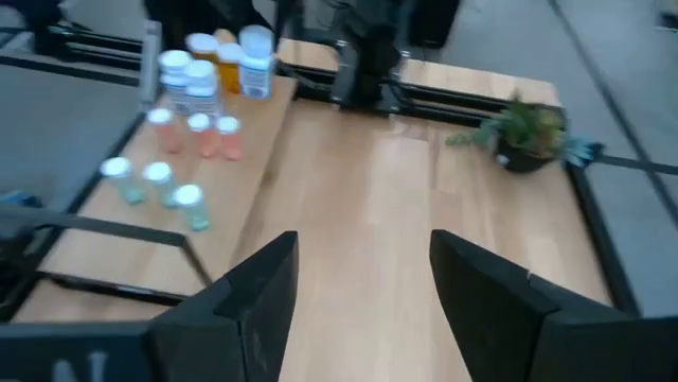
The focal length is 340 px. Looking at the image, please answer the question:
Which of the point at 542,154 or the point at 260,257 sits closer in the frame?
the point at 260,257

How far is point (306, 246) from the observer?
461 millimetres

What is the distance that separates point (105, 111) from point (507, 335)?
2.125 metres

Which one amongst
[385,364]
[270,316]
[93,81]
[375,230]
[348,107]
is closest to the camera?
[270,316]

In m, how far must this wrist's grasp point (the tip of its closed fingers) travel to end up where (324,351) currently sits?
0.321

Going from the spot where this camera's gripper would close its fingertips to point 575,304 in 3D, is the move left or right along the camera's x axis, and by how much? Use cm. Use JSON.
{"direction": "right", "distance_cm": 3.2}

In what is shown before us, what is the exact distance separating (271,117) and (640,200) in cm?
204.5

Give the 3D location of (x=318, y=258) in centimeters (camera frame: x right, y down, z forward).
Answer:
(-2.6, 9.1, 45.2)

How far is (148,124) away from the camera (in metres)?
0.505

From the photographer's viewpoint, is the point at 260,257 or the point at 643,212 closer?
the point at 260,257

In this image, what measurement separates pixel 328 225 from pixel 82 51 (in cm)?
61.6

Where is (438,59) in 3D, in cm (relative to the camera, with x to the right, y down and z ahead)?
(69.0, -89.1, 233.5)

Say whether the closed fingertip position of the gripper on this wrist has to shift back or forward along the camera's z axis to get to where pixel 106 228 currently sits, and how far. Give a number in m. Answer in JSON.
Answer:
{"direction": "forward", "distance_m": 0.146}

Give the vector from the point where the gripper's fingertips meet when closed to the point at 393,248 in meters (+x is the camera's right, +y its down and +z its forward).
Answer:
(0.066, 0.063, 0.362)

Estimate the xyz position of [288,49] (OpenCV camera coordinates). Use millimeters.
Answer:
(-106, -303, 734)

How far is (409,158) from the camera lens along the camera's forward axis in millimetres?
576

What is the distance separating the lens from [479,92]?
70.4 centimetres

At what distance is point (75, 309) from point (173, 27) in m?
0.454

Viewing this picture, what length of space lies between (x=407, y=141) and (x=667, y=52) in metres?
3.429

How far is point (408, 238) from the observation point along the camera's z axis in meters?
0.484

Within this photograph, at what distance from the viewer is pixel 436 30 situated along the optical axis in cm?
231.4

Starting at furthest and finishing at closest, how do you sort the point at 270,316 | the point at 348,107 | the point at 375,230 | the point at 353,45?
the point at 348,107 > the point at 353,45 > the point at 375,230 > the point at 270,316

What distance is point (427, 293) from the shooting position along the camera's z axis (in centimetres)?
43.7

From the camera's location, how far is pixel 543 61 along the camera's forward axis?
8.098 feet

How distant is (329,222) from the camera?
48.7 centimetres

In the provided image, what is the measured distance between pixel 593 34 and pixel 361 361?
3.513 metres

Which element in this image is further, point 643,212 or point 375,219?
point 643,212
